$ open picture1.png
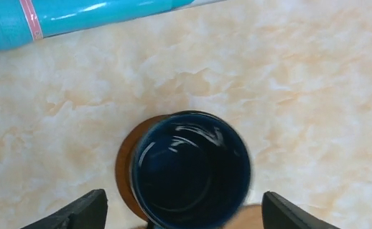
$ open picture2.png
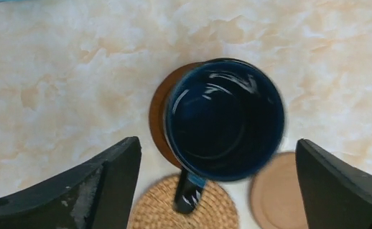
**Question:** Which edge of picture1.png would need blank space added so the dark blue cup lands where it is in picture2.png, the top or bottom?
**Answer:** bottom

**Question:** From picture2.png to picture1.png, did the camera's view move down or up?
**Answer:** up

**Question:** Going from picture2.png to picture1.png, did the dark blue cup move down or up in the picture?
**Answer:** down

